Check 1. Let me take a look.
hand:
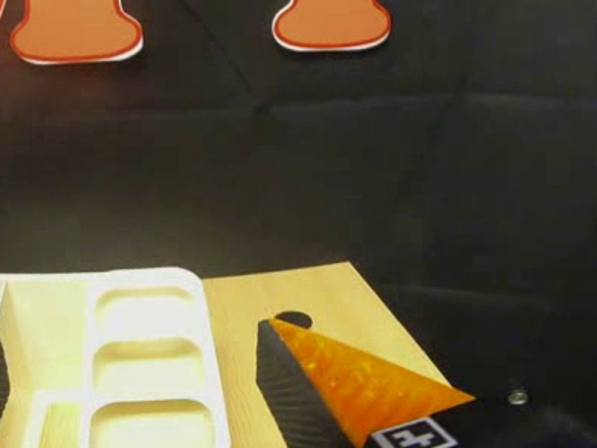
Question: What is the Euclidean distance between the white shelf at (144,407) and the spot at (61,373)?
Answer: 7.6 in

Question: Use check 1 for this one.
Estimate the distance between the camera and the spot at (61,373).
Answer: 18.2 in

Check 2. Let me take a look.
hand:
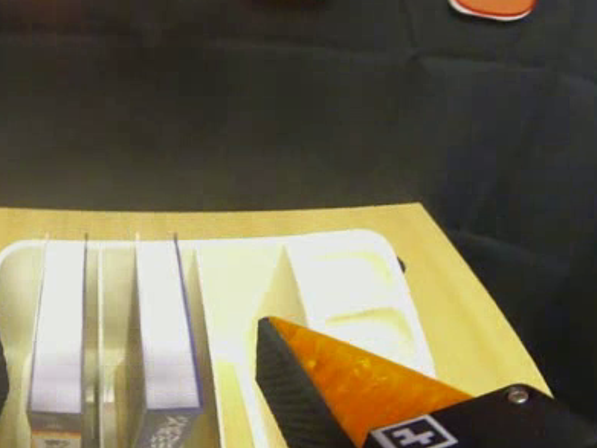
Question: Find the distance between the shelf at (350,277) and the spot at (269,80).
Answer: 10.3 in

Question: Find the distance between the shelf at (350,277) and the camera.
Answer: 17.3 in

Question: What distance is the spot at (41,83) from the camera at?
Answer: 17.5 in

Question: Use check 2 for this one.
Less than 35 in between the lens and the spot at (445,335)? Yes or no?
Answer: yes

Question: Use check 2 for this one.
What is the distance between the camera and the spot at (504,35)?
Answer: 22.8 in

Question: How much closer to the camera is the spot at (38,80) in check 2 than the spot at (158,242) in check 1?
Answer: 8.7 in

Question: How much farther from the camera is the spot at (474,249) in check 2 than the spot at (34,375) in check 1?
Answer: 19.5 in

